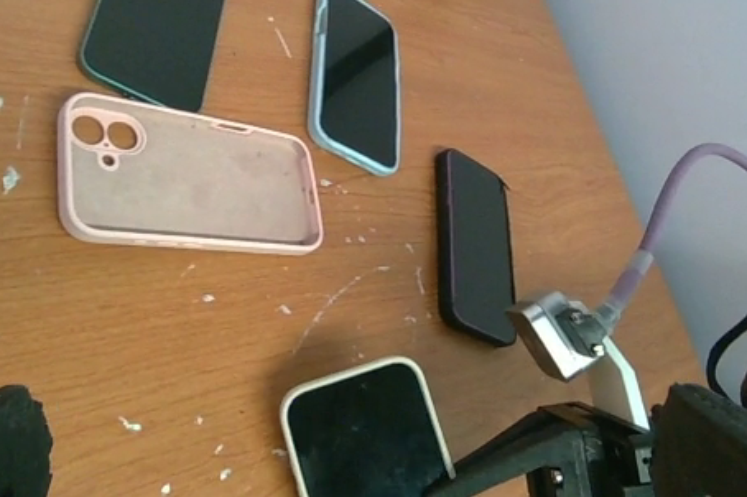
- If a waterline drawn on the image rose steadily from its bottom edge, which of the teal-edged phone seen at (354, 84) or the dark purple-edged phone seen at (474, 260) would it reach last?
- the teal-edged phone
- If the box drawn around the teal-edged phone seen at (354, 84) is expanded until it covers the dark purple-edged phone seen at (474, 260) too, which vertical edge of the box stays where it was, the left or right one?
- left
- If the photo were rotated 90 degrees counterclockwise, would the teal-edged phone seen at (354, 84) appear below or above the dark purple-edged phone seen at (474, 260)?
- below
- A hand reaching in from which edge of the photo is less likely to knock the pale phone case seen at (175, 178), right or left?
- right
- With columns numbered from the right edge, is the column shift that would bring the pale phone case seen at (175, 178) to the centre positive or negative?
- negative
